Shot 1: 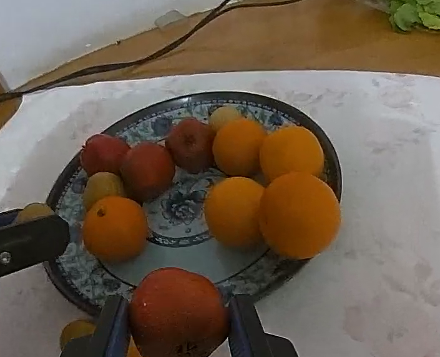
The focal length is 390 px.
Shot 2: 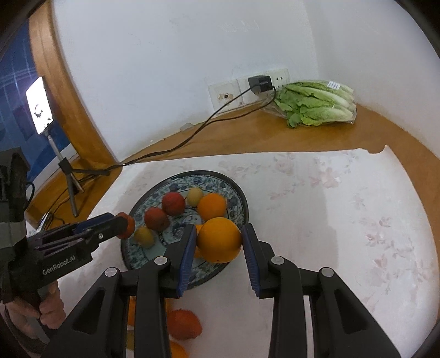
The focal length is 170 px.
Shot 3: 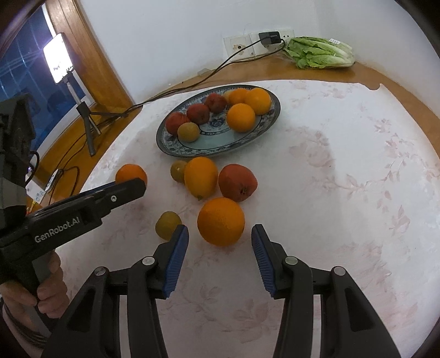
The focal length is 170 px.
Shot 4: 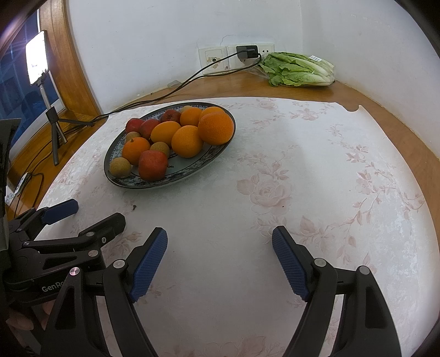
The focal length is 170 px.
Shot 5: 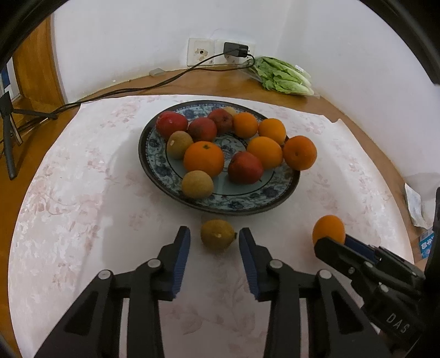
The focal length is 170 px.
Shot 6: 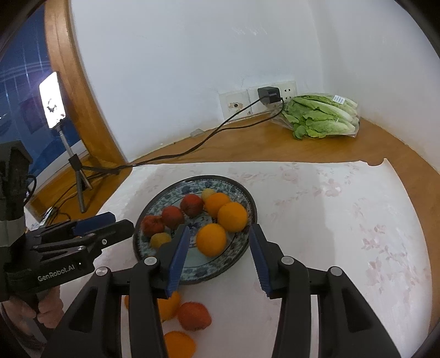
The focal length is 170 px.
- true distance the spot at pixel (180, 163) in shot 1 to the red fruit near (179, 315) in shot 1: 12.8 centimetres
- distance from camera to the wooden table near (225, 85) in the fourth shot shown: 36.1 centimetres
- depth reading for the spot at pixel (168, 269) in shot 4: 11.2 centimetres
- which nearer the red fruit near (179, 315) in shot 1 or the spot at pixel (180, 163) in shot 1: the red fruit near (179, 315) in shot 1
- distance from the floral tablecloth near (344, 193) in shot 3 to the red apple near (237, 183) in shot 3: 9.7 centimetres
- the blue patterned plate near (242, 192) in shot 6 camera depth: 23.3 centimetres
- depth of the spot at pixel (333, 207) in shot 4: 12.6 centimetres
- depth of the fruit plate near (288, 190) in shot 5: 14.6 centimetres
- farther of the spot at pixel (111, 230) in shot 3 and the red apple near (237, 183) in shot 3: the spot at pixel (111, 230) in shot 3
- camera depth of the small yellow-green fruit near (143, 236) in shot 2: 18.4 centimetres
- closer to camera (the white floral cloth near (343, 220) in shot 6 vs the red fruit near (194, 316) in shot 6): the red fruit
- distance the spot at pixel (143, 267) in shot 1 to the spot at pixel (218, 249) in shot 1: 4.0 centimetres
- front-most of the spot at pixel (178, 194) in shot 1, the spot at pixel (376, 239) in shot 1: the spot at pixel (376, 239) in shot 1
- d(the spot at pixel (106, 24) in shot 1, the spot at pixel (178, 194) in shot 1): 32.9 centimetres
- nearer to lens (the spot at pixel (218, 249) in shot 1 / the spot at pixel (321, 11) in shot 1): the spot at pixel (218, 249) in shot 1
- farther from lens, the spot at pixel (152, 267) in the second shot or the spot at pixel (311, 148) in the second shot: the spot at pixel (311, 148) in the second shot
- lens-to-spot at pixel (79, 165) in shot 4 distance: 22.2 centimetres
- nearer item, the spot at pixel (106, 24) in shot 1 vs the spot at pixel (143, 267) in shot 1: the spot at pixel (143, 267) in shot 1
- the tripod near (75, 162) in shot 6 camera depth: 33.7 centimetres
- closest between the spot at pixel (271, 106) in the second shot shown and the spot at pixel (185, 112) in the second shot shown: the spot at pixel (271, 106) in the second shot shown
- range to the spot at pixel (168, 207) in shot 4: 14.9 centimetres
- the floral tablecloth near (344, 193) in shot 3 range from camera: 12.2 centimetres
